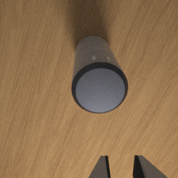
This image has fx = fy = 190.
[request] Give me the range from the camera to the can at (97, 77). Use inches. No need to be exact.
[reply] It's roughly 7 in from the lens.
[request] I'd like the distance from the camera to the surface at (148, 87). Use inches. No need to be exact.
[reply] About 13 in from the camera.
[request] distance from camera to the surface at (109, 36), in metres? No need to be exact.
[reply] I'd say 0.29 m.
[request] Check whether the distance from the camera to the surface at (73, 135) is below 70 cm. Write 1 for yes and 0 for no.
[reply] 1
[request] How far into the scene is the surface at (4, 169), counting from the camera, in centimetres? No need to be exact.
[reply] Looks like 40 cm.
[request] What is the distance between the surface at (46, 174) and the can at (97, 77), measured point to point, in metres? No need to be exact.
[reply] I get 0.32 m.
